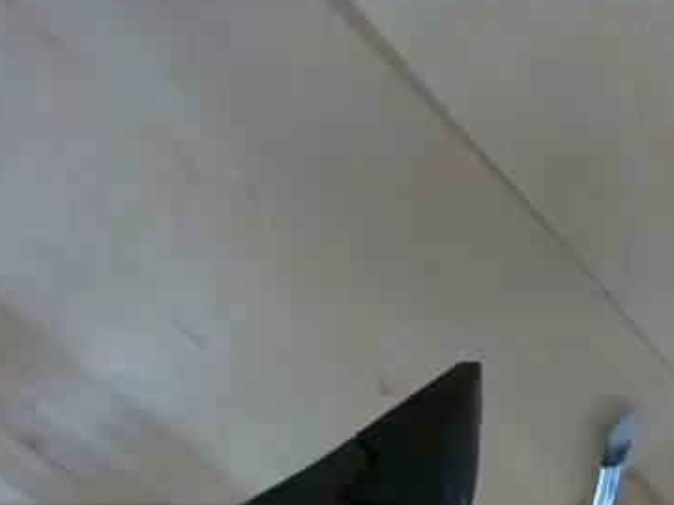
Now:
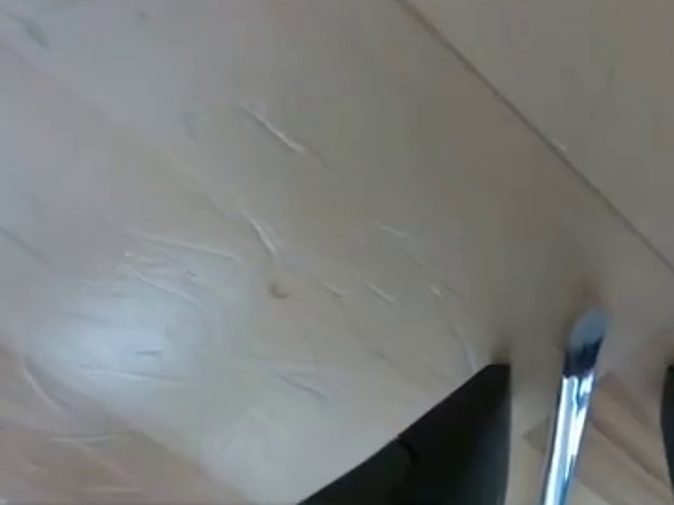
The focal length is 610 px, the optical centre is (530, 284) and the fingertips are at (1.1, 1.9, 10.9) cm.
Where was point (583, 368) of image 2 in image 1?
[616, 462]
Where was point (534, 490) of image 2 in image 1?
out of view
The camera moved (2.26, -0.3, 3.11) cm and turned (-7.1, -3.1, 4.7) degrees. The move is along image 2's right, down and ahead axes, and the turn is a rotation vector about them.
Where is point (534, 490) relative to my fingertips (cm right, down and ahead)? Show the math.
Same point in image 1: out of view, so can't triangulate
Depth ≈ 12.0 cm
Right of the camera = (x − centre x) × depth ÷ focal length = (534 − 530) × 12.0 ÷ 610 = 0.1 cm
Down from the camera = (y − centre y) × depth ÷ focal length = (490 − 284) × 12.0 ÷ 610 = 4.1 cm
Offset = (right, down, depth) − fingertips = (0.1, 4.1, 12.0) − (1.1, 1.9, 10.9) = (-1.0, 2.2, 1.1) cm
Between the fingers? no
